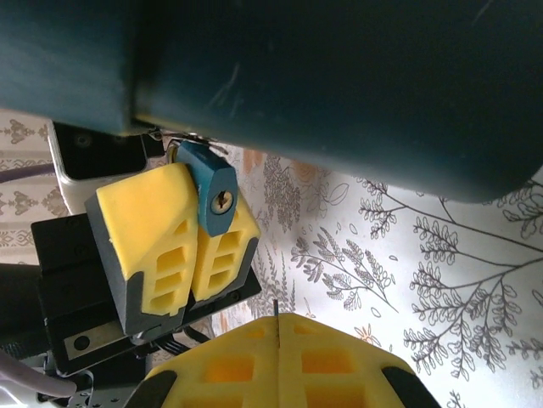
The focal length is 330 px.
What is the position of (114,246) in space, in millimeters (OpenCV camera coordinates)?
(-53, 14, 110)

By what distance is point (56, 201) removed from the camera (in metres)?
0.680

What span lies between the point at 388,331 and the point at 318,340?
6.8cm

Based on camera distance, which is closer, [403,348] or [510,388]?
[510,388]

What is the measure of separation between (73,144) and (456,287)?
178mm

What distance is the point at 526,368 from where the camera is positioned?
0.259 ft

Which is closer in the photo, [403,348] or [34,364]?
[403,348]

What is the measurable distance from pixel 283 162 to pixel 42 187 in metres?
0.647

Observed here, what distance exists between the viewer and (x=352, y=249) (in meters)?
0.153

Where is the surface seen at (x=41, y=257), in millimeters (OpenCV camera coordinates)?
(-102, 24, 144)

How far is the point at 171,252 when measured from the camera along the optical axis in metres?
0.118

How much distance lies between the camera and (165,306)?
0.132 metres

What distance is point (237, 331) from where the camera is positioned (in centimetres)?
8.0

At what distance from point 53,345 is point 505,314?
166mm

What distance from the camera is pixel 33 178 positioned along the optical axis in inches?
26.19

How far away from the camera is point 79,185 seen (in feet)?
0.555

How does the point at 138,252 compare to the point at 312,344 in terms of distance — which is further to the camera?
the point at 138,252

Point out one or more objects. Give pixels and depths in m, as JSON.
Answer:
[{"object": "padlock", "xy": [213, 198], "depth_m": 0.105}]
